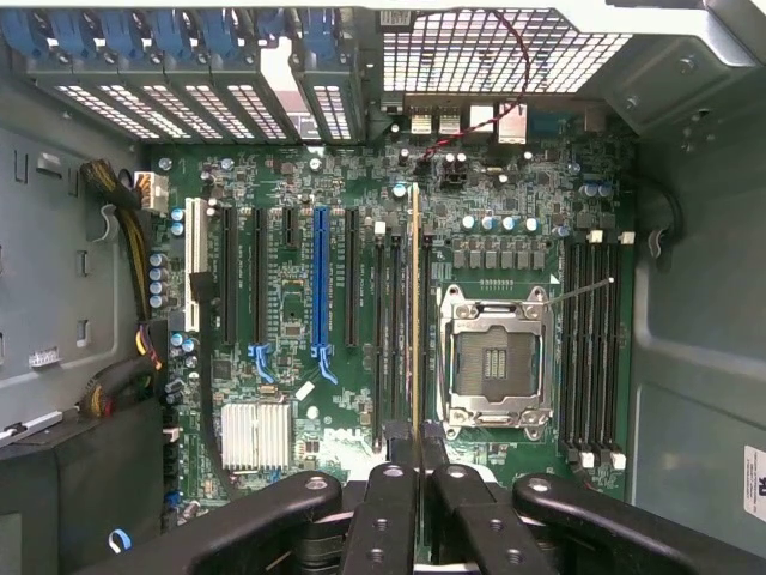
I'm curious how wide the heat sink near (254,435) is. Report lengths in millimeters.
Something like 46 millimeters.
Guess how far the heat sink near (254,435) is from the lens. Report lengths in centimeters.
Close to 31.1 centimeters.
